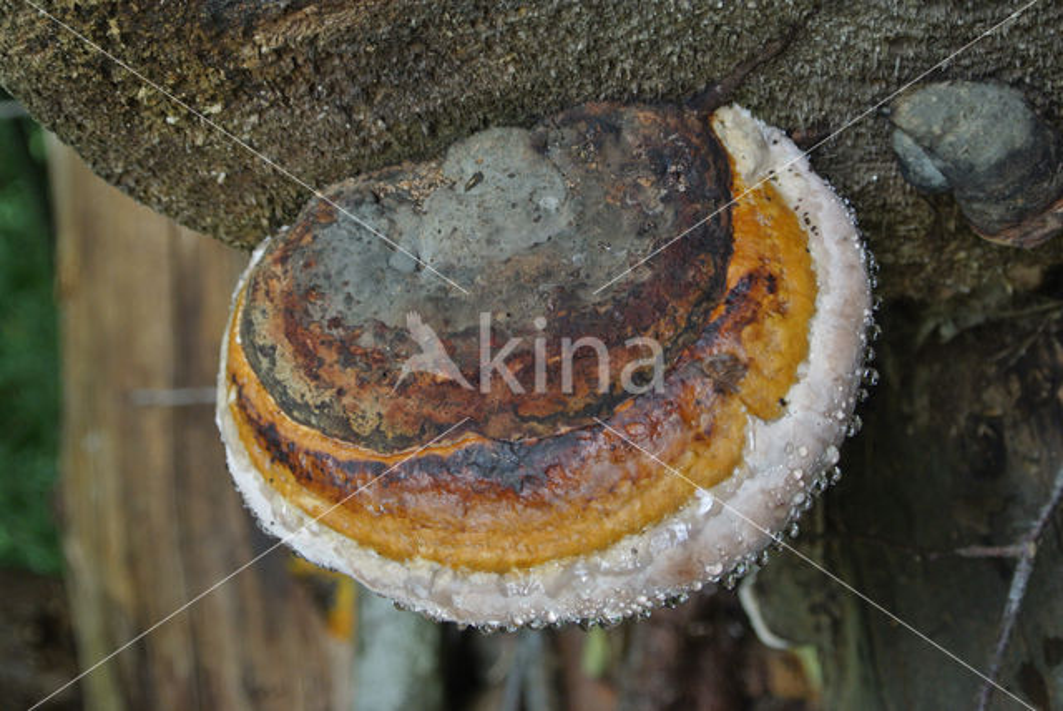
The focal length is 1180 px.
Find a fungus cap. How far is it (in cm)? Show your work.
Position in the image: (522, 377)
Edge pixels: (228, 452), (866, 278)
Size in pixels = sqrt((866 - 228)**2 + (452 - 278)**2) = 661 px
True size ~ 14.5 cm
Depth = focal length * true size / size in pixels = 1180 * 14.5 / 661 = 25.9 cm
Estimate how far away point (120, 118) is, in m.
0.286
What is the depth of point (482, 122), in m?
0.293
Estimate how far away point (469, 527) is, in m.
0.256
